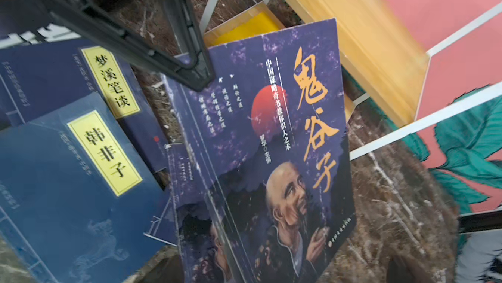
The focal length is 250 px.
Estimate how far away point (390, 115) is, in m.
0.310
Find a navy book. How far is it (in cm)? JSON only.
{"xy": [58, 179], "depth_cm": 26.2}
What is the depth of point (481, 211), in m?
0.681
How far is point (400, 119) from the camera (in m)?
0.308
